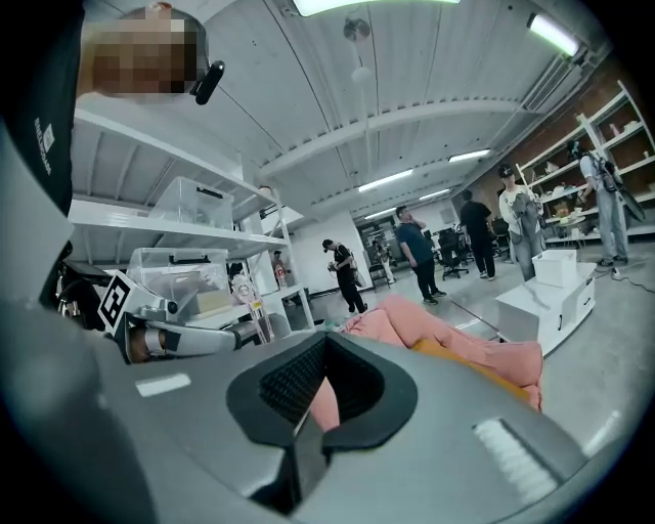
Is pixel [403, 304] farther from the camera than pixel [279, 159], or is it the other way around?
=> Pixel [279, 159].
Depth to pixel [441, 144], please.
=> Approximately 2.45 metres.
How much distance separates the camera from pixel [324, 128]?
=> Approximately 1.77 metres.
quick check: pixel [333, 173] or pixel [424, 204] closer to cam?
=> Pixel [333, 173].
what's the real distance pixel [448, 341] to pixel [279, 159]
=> Approximately 2.67 metres.
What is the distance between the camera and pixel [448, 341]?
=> Approximately 0.49 metres.
